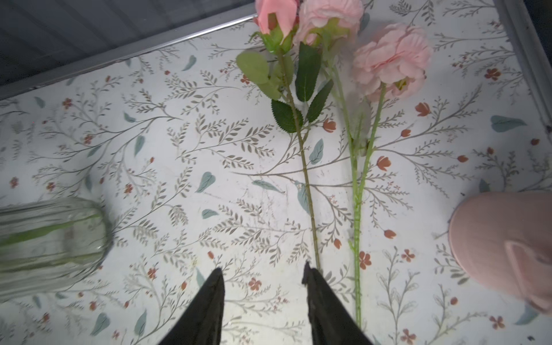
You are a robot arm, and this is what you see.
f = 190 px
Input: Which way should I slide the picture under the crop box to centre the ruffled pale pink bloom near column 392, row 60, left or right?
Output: Left
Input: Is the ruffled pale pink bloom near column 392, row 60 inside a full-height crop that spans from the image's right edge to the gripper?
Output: Yes
